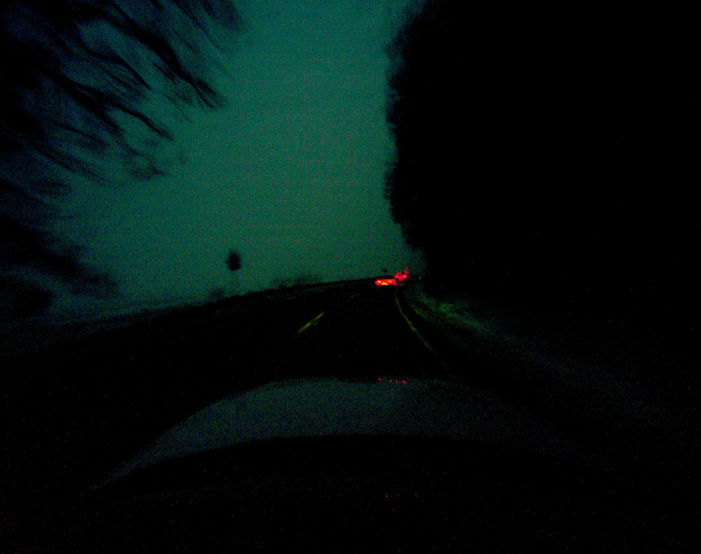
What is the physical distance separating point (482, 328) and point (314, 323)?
5317mm

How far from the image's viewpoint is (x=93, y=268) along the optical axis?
9.61 m

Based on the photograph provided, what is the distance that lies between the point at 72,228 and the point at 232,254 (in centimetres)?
588

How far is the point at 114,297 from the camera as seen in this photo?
11452 millimetres

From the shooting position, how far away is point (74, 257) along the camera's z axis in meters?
9.25

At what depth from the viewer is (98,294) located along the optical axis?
1198 cm

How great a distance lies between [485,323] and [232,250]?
1164cm

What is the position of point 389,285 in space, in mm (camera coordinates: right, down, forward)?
(3914, 1169, 29795)

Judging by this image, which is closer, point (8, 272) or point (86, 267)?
point (86, 267)

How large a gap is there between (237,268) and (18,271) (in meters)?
9.15

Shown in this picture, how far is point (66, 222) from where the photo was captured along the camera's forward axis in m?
7.32

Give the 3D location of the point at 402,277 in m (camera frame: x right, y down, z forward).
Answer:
(7.47, 0.32, 42.14)

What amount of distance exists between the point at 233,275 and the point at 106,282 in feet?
15.6

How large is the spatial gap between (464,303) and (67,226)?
14.8 meters

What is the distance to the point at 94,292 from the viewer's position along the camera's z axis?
402 inches

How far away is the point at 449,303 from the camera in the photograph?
1388 cm

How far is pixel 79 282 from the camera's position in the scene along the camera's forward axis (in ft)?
34.4

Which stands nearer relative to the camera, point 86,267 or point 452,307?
point 86,267

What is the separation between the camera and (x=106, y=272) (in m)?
11.7

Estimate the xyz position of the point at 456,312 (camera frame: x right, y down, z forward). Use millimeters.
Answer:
(4436, 1589, 11457)
